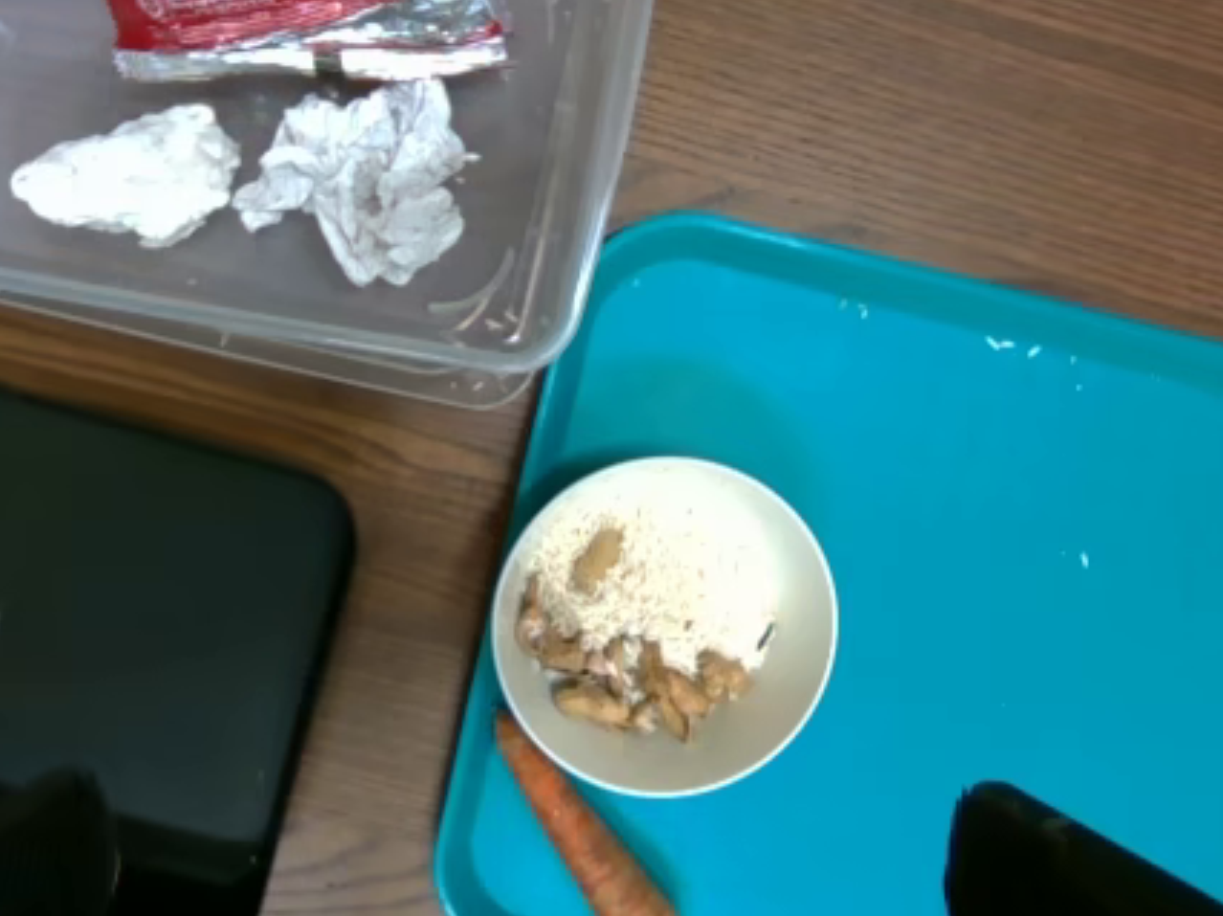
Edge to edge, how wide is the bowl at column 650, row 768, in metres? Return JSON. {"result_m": 0.122}
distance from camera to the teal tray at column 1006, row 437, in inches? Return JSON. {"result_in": 14.5}
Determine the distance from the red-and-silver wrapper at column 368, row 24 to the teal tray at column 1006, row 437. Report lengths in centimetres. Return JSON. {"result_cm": 28.2}
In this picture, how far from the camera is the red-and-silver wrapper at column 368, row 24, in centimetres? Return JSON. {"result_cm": 30.6}
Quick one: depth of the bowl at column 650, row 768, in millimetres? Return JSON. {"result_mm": 337}
